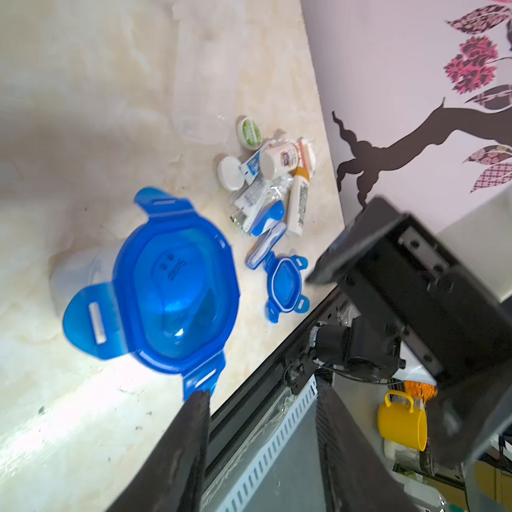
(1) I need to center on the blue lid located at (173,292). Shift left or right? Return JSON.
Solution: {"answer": "left"}
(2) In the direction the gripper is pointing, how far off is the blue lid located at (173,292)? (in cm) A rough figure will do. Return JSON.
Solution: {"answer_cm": 7}
